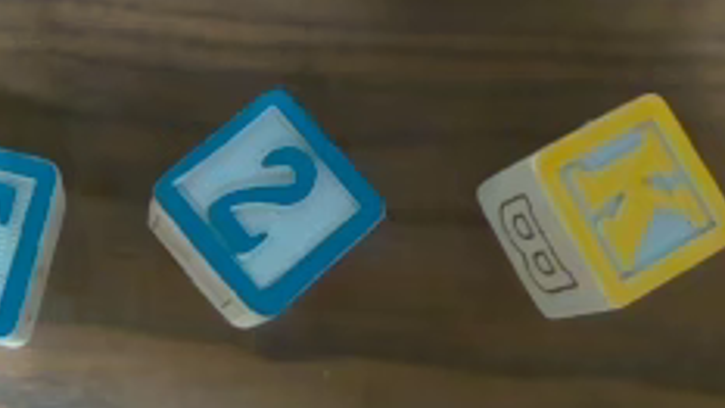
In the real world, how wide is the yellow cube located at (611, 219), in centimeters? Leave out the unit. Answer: 4.0
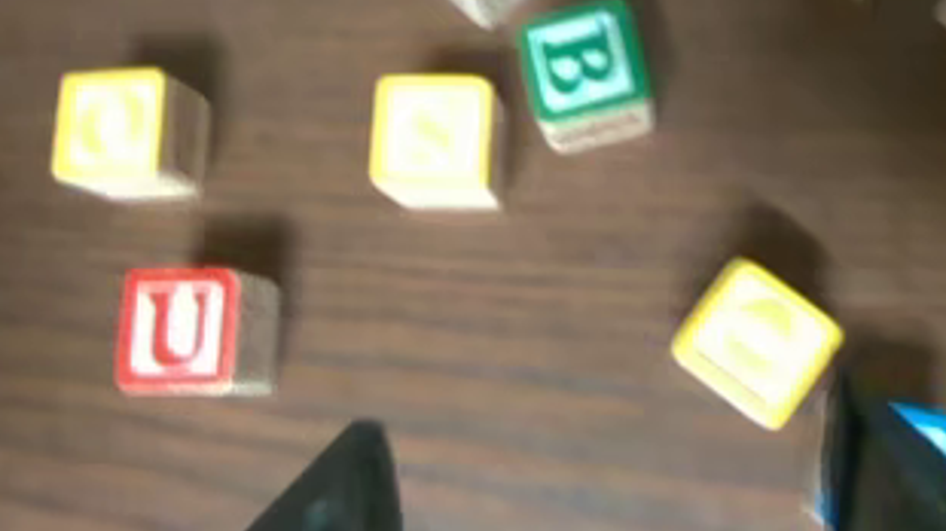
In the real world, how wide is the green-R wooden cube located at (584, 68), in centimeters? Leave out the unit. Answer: 3.1
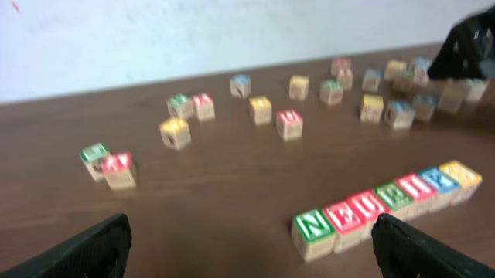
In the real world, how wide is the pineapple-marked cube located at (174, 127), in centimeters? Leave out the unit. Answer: 4.0
